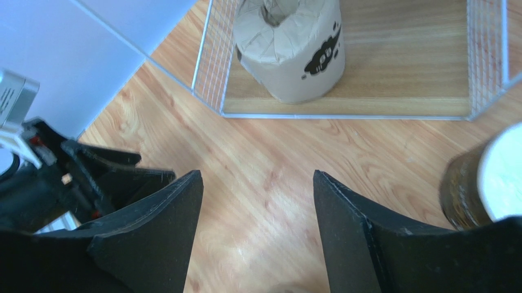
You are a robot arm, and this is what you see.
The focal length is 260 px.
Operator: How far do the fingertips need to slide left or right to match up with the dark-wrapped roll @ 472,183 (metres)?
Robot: 0.162 metres to the right
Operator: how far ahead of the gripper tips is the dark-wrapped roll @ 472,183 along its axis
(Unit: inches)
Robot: 0.8 inches
